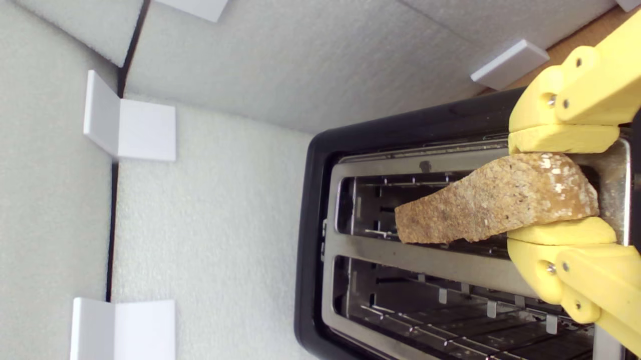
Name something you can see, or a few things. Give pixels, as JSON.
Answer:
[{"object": "bread", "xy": [481, 206]}, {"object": "black toaster", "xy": [312, 250]}]

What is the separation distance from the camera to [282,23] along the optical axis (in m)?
0.31

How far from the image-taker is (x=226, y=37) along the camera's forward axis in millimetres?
321

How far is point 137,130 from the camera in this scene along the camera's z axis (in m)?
0.38

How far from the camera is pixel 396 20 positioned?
315 mm

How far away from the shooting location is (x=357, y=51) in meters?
0.35

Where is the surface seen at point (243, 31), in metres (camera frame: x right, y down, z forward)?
(-0.056, -0.133, 0.315)

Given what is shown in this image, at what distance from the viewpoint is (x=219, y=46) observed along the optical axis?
0.33 meters

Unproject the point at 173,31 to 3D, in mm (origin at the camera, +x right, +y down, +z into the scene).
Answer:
(-113, -131, 311)

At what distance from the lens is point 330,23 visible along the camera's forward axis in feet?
1.03

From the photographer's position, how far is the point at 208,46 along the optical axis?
12.96 inches
